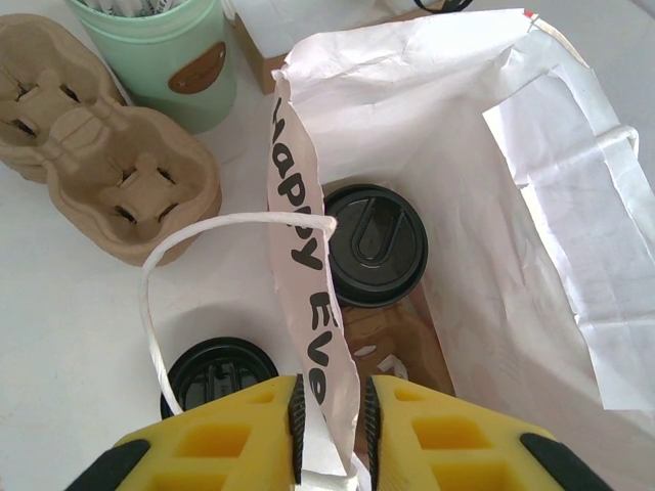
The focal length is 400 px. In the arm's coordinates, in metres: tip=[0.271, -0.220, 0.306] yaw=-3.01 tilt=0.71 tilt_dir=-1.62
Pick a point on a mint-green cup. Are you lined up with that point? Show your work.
Mint-green cup: at (164, 51)
Spot straight below the gripper: (314, 378)
Gap right in the picture: about -0.096 m
Gap up in the picture: about 0.217 m
Picture right, in the arm's axes = (cos(yaw), sin(yaw)) = (cos(-3.01), sin(-3.01)) = (-0.991, -0.131)
Picture up, in the arm's axes = (-sin(yaw), cos(yaw)) = (0.131, -0.991)
Move = gap right * picture right + gap up * picture up = -0.096 * (-0.991, -0.131) + 0.217 * (0.131, -0.991) = (0.124, -0.202) m
New position = tip + move = (0.271, -0.220) + (0.124, -0.202) = (0.395, -0.422) m
Distance to move = sqrt(0.124^2 + (-0.202)^2) = 0.237 m
Lined up (within 0.02 m)? 0.237 >= 0.02, so no
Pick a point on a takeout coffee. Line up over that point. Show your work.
Takeout coffee: at (376, 243)
Spot straight below the gripper: (314, 378)
Gap right in the picture: about 0.055 m
Gap up in the picture: about 0.078 m
Picture right, in the arm's axes = (cos(yaw), sin(yaw)) = (cos(-3.01), sin(-3.01)) = (-0.991, -0.131)
Picture up, in the arm's axes = (-sin(yaw), cos(yaw)) = (0.131, -0.991)
Move = gap right * picture right + gap up * picture up = 0.055 * (-0.991, -0.131) + 0.078 * (0.131, -0.991) = (-0.044, -0.085) m
New position = tip + move = (0.271, -0.220) + (-0.044, -0.085) = (0.227, -0.305) m
Distance to move = sqrt((-0.044)^2 + (-0.085)^2) = 0.096 m
Already lined up (within 0.02 m)? 0.096 >= 0.02, so no
